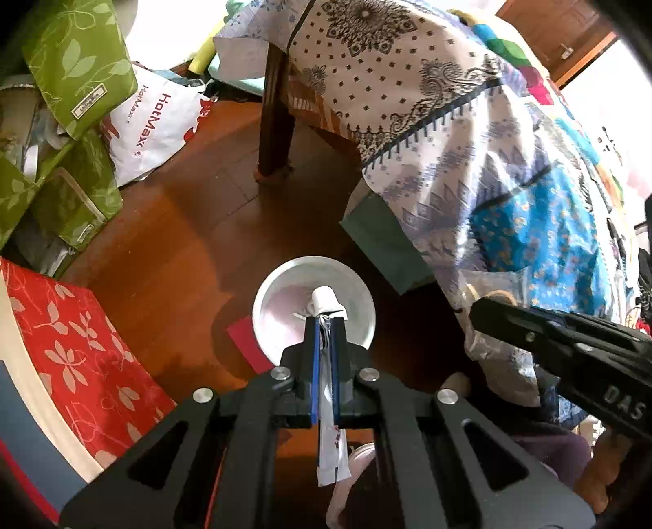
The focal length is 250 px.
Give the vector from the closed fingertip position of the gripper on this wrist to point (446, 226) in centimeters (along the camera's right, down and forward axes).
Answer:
(12.3, -7.2, 10.4)

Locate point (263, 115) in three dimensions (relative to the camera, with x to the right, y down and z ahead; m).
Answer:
(-0.115, -0.269, 0.392)

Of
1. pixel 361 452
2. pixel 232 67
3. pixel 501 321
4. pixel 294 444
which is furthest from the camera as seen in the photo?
pixel 294 444

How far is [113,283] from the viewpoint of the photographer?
1.403 ft

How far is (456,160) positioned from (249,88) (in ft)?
2.20

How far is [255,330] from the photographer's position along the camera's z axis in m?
0.32

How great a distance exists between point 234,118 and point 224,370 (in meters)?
0.67

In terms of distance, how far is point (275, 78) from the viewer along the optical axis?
0.986 ft

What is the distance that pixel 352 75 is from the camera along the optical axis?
0.21 meters

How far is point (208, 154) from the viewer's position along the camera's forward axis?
56.4 cm

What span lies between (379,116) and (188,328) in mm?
510

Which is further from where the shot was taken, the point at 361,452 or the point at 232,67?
the point at 361,452

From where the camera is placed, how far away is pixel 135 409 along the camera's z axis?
26.3 centimetres

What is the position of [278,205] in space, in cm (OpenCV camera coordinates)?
(-11.5, -13.5, 57.8)

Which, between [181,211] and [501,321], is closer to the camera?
[501,321]

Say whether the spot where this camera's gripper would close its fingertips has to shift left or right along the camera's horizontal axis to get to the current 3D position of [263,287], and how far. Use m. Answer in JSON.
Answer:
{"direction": "left", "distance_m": 0.087}

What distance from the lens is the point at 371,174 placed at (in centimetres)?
22.1

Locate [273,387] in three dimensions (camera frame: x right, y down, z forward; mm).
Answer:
(-17, 40, 72)

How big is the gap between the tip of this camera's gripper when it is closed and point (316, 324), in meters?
0.02

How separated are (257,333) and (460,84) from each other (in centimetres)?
36.4

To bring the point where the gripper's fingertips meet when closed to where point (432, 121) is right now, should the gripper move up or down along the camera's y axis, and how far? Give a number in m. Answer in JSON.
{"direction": "up", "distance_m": 0.153}

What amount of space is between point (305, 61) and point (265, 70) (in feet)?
0.37

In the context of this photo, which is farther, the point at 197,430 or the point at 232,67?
the point at 232,67

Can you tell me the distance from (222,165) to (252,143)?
0.346 ft

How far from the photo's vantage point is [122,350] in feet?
1.21

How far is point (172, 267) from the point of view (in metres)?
0.48

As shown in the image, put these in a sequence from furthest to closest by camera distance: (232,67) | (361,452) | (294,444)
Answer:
(294,444)
(361,452)
(232,67)
